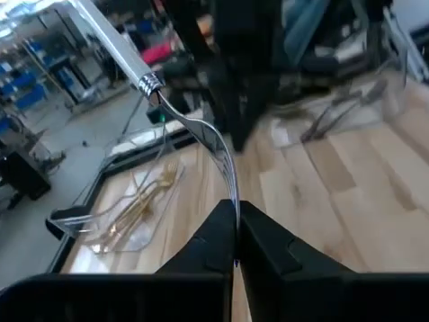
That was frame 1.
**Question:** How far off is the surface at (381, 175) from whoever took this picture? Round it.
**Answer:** about 40 cm

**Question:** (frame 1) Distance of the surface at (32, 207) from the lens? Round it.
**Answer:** about 323 cm

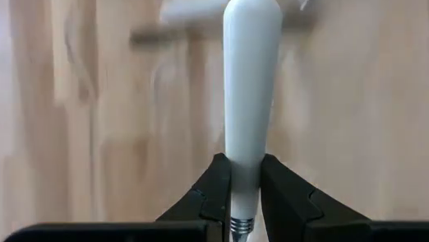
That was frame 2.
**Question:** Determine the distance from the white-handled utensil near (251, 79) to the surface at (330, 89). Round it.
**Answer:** about 18 cm

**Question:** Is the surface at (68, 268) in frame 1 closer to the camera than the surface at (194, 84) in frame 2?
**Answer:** nope

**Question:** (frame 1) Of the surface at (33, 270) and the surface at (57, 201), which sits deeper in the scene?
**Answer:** the surface at (57, 201)

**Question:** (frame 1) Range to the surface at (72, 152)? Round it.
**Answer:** about 411 cm

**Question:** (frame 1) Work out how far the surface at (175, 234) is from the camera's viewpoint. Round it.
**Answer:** about 49 cm

